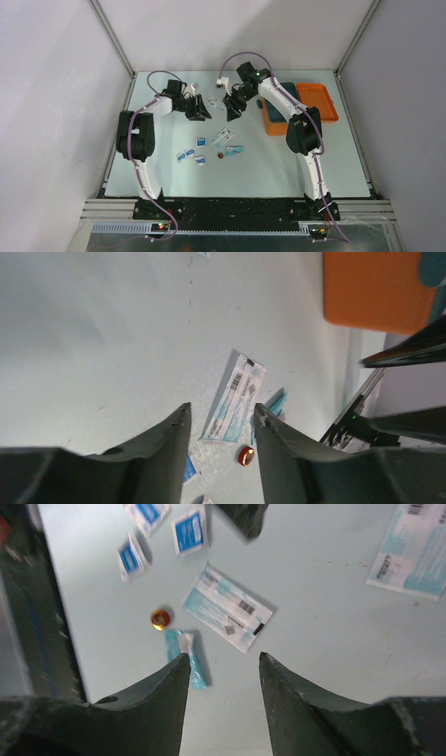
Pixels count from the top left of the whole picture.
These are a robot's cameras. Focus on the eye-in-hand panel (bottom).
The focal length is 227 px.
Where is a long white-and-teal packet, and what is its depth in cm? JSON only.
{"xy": [227, 607], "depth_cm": 26.9}
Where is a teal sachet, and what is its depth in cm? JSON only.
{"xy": [173, 644], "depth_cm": 29.8}
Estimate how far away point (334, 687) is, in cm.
24.2
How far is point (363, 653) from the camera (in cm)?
22.8
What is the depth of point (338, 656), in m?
0.236
